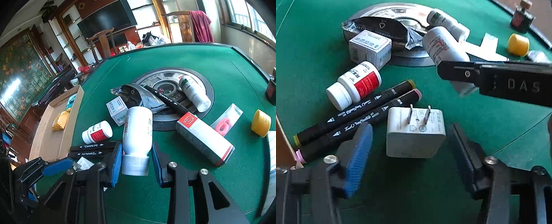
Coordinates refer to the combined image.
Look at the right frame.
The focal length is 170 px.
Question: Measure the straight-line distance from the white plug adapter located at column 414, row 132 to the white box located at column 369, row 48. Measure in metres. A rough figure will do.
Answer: About 0.13 meters

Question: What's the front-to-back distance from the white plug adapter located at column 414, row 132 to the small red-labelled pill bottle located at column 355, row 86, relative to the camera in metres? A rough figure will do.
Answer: About 0.05 meters

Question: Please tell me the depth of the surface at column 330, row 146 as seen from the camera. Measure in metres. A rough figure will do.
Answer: About 0.15 meters

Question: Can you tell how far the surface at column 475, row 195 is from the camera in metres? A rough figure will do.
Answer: About 0.07 meters

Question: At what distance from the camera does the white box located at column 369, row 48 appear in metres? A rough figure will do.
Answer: About 0.20 meters

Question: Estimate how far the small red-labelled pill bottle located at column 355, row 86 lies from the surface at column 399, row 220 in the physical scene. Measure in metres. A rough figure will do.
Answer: About 0.14 meters

